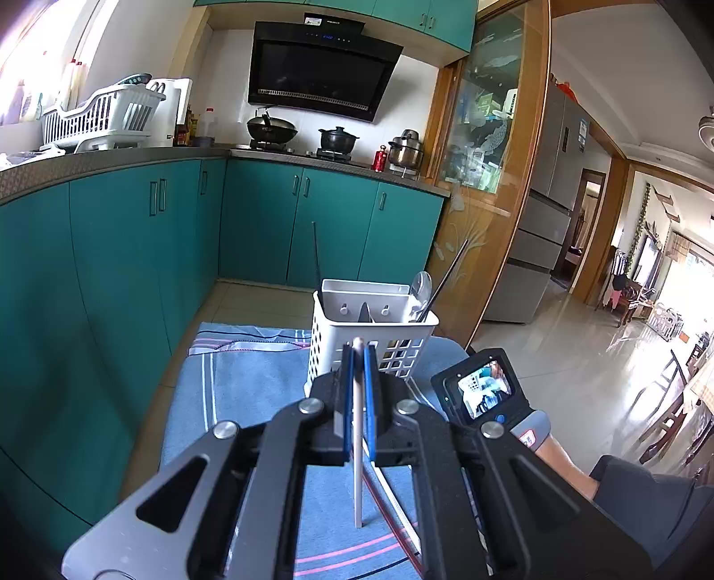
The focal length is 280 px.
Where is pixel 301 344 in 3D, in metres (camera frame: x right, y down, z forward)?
(-0.095, 0.105, 0.457)

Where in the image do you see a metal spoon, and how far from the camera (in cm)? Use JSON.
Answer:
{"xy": [421, 288], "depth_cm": 35.1}

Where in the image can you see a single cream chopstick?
[358, 446]

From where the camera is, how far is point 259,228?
1416 mm

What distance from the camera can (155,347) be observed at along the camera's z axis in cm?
69.6

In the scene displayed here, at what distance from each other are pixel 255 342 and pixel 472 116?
1.651 meters

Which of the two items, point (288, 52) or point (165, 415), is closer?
point (165, 415)

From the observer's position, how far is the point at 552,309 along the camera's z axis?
8.070ft

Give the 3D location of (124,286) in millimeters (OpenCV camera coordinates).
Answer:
(-583, 8, 505)

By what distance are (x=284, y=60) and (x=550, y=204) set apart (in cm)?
195.9

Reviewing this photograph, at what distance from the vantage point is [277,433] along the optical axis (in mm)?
62

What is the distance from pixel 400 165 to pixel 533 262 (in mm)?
1162

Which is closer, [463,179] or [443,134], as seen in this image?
[463,179]

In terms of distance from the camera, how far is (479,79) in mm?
1206

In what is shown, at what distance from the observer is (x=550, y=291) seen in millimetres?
3084

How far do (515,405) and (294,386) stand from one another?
293 millimetres

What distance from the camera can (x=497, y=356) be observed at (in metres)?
0.253

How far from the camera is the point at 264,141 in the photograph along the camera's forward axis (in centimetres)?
136.9

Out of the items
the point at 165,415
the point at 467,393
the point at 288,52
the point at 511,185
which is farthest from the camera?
the point at 288,52
